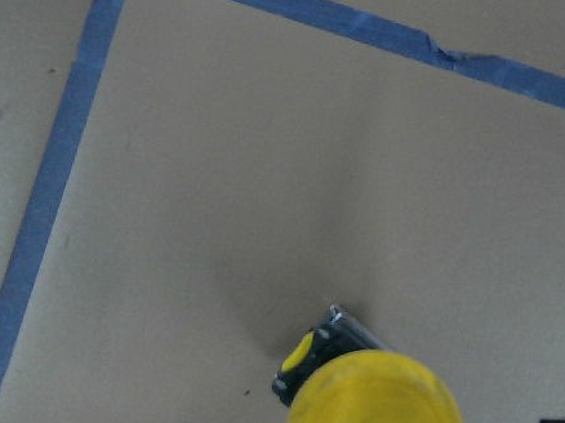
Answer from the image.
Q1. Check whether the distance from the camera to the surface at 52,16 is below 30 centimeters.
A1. yes

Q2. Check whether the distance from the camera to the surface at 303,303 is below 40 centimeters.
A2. yes

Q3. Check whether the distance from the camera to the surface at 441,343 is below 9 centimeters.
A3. no

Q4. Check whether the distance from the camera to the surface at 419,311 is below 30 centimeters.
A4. yes

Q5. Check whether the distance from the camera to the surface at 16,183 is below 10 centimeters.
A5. no

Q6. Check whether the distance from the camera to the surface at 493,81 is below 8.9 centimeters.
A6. no

